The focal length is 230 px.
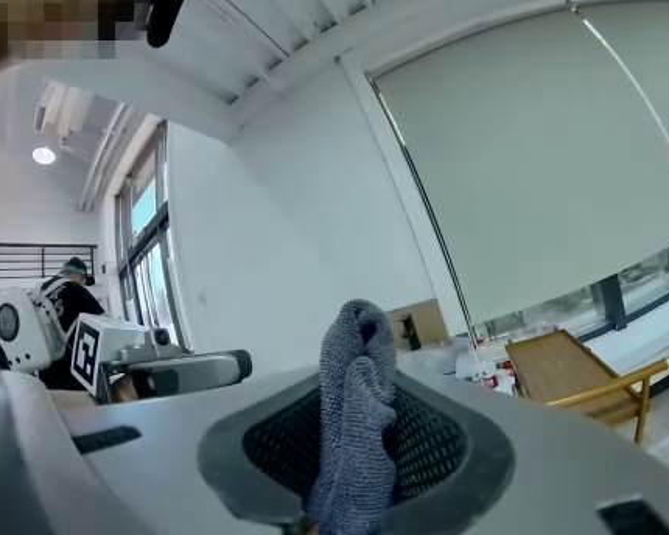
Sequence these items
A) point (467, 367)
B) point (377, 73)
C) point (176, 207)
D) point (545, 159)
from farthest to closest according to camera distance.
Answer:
point (176, 207) > point (377, 73) > point (545, 159) > point (467, 367)

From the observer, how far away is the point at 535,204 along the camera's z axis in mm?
1023

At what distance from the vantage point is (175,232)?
2.478m

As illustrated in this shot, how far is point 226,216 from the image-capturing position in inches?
77.39

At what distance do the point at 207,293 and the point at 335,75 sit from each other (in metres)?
2.160

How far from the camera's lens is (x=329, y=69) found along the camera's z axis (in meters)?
1.433

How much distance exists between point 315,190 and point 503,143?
1.243 metres

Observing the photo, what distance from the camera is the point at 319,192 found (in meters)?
1.486

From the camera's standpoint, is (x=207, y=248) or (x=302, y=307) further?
(x=207, y=248)

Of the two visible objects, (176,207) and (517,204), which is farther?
(176,207)

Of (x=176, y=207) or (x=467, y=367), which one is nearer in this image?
(x=467, y=367)

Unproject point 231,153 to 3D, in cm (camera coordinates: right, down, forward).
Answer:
(-96.1, -101.8, 193.9)

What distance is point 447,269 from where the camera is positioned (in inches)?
43.03

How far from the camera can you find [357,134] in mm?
1345

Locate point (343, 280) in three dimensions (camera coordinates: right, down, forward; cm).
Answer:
(5.1, 8.0, 142.3)

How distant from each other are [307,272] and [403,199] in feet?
2.526

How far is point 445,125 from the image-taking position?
125.8cm

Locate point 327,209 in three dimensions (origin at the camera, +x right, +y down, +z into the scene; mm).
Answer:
(-48, -370, 1462)

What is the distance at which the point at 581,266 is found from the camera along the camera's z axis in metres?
0.900

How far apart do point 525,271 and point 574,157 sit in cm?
78.3

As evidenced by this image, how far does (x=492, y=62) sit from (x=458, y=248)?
1.369m

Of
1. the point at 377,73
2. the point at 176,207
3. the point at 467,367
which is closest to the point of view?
the point at 467,367

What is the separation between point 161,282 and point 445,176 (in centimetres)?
405.3
